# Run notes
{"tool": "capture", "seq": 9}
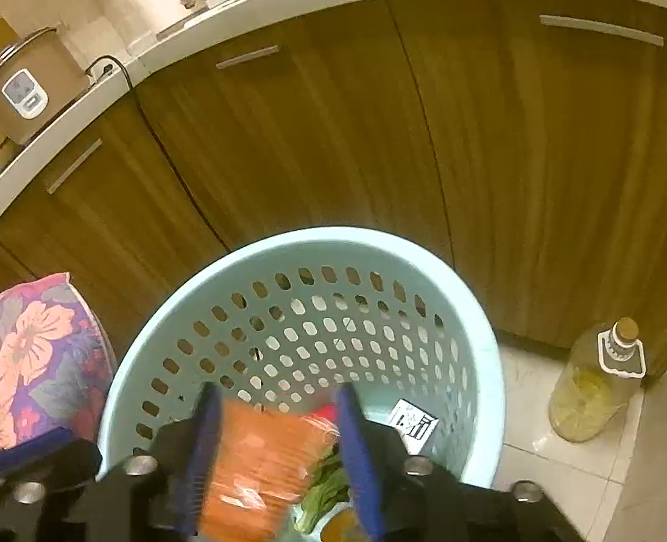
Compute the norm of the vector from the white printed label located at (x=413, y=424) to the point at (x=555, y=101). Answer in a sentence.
A straight line from the white printed label located at (x=413, y=424) to the point at (x=555, y=101) would be 39.0 cm long.

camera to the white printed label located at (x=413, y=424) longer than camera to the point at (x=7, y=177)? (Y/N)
N.

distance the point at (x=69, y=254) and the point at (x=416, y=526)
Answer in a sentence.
The vector from the point at (x=69, y=254) to the point at (x=416, y=526) has a length of 74.3 cm.

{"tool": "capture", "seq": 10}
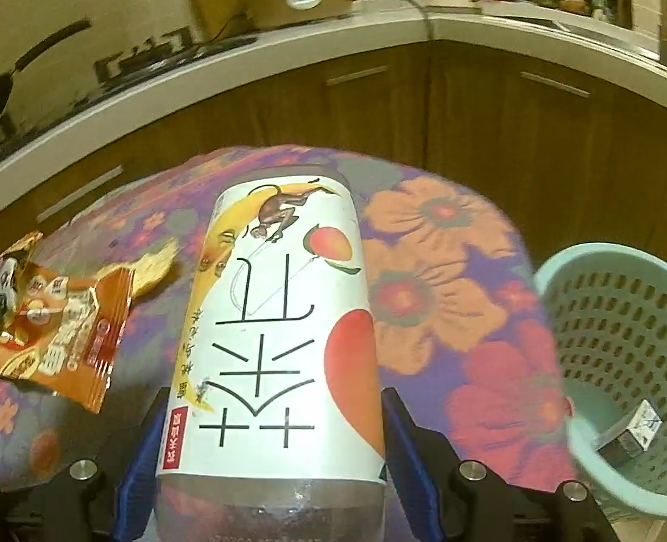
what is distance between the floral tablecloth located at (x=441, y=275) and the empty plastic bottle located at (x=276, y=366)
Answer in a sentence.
The segment joining the floral tablecloth located at (x=441, y=275) and the empty plastic bottle located at (x=276, y=366) has a length of 17.2 cm.

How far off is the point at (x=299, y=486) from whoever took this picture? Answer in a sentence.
The distance between the lens and the point at (x=299, y=486) is 6.9 cm.

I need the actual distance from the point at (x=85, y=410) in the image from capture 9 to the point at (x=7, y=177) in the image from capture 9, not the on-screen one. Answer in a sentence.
The point at (x=7, y=177) in the image from capture 9 lies at a distance from the point at (x=85, y=410) in the image from capture 9 of about 51.8 cm.

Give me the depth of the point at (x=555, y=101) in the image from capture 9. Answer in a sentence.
The point at (x=555, y=101) in the image from capture 9 lies at roughly 35.6 cm from the camera.

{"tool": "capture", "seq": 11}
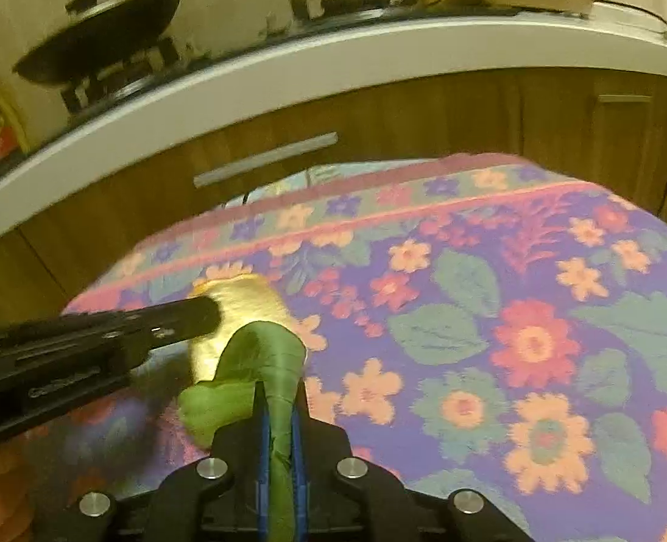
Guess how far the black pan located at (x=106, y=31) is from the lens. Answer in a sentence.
From where the picture was taken, the black pan located at (x=106, y=31) is about 40.0 cm away.

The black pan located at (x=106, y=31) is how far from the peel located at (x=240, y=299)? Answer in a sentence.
The real-world distance between the peel located at (x=240, y=299) and the black pan located at (x=106, y=31) is approximately 51.9 cm.

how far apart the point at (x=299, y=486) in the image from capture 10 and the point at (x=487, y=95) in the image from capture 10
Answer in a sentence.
The actual distance between the point at (x=299, y=486) in the image from capture 10 and the point at (x=487, y=95) in the image from capture 10 is close to 82.3 cm.

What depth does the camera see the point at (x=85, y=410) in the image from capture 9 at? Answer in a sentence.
From where the picture was taken, the point at (x=85, y=410) in the image from capture 9 is about 21.2 cm away.

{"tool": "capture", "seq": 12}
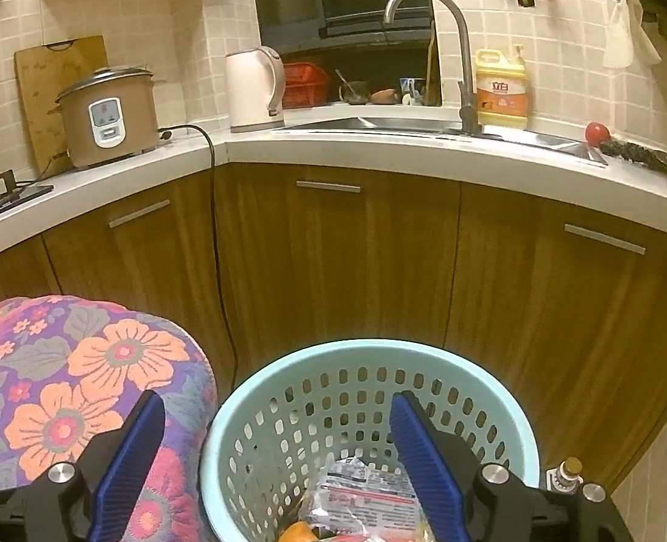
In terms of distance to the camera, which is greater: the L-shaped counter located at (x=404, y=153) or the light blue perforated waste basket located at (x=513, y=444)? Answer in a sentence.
Comparing the light blue perforated waste basket located at (x=513, y=444) and the L-shaped counter located at (x=404, y=153), the more distant object is the L-shaped counter.

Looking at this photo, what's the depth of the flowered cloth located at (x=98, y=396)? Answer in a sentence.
Relative to the camera, the flowered cloth located at (x=98, y=396) sits at a depth of 23.7 cm.

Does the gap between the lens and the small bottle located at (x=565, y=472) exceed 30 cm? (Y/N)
Y.

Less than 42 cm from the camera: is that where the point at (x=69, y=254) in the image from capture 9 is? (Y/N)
N.

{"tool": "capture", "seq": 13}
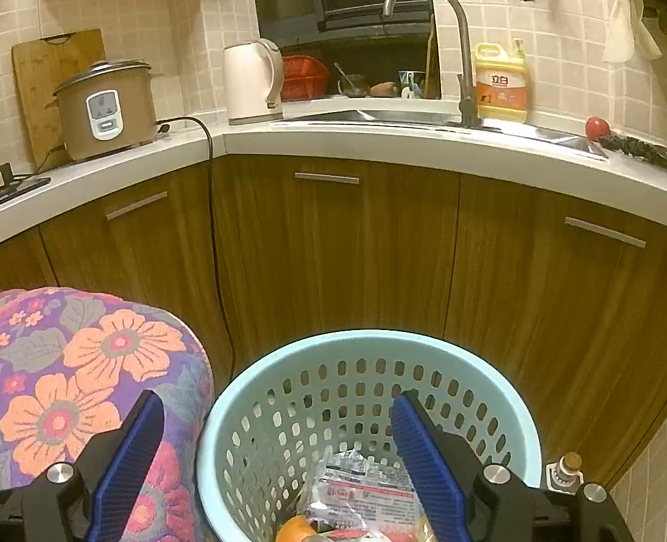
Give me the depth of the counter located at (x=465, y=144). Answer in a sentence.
The distance from the camera to the counter located at (x=465, y=144) is 52.8 cm.

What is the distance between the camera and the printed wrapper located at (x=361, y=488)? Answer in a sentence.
The scene depth at the printed wrapper located at (x=361, y=488) is 33.9 cm.

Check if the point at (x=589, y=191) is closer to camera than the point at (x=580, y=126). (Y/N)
Y.

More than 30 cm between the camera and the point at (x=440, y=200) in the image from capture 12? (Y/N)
Y.

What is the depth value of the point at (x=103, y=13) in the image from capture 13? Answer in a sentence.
From the lens, the point at (x=103, y=13) in the image from capture 13 is about 89.0 cm away.

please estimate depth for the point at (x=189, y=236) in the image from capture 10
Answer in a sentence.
Judging by eye, the point at (x=189, y=236) in the image from capture 10 is 31.8 cm from the camera.

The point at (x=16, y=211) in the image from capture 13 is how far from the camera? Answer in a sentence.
The distance from the camera to the point at (x=16, y=211) in the image from capture 13 is 44.1 cm.

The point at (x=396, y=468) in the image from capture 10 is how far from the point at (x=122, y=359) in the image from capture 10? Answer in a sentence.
The direct distance between the point at (x=122, y=359) in the image from capture 10 and the point at (x=396, y=468) in the image from capture 10 works out to 21.1 cm.

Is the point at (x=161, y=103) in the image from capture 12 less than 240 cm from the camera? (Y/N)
Y.

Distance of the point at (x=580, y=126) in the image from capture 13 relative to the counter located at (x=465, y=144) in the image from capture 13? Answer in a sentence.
The distance separating the counter located at (x=465, y=144) in the image from capture 13 and the point at (x=580, y=126) in the image from capture 13 is roughly 61.3 cm.

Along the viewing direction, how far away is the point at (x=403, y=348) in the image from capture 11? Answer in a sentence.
The camera sees the point at (x=403, y=348) in the image from capture 11 at a depth of 17.4 cm.

